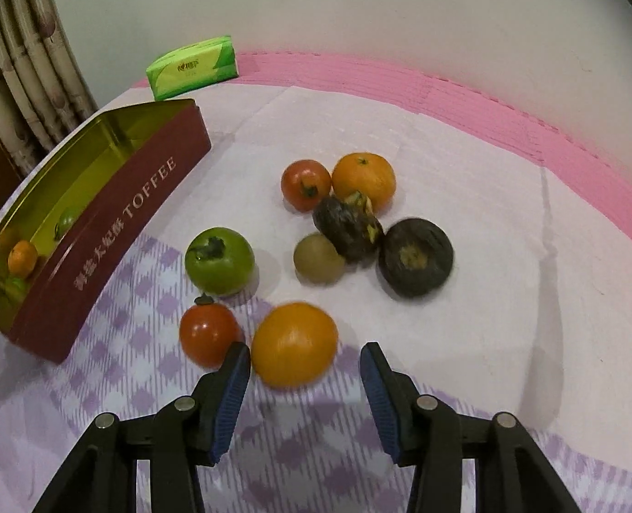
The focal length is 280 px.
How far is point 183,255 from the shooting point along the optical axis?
165 mm

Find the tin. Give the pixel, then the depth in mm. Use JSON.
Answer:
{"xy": [123, 236], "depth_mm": 166}

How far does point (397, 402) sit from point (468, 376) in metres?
0.07

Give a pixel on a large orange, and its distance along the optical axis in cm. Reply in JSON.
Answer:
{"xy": [295, 343], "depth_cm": 10.5}

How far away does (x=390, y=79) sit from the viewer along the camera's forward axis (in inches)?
12.21

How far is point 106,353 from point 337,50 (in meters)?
0.48

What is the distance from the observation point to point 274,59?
382mm

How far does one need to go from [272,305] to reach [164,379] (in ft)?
0.23

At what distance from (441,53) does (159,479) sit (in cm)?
47.1

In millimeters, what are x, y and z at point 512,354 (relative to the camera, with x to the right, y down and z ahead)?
(108, 51, 121)

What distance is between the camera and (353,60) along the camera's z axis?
354 millimetres

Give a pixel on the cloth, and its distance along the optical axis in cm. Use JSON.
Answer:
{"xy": [276, 454], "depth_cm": 10.2}

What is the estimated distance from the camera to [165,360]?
0.13 meters

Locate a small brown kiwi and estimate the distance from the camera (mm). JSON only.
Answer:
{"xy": [318, 259], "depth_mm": 136}

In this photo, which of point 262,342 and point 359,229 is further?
point 359,229

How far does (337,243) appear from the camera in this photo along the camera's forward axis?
13.7 centimetres

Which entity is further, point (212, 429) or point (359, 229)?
point (359, 229)

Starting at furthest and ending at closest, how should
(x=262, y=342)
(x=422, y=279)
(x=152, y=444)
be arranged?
(x=422, y=279), (x=262, y=342), (x=152, y=444)

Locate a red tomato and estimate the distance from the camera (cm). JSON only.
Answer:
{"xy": [210, 334], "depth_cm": 11.0}

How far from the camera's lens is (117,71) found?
1.915ft

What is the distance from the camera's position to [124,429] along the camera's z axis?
5.9cm

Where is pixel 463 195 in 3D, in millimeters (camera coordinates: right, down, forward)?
(108, -46, 186)
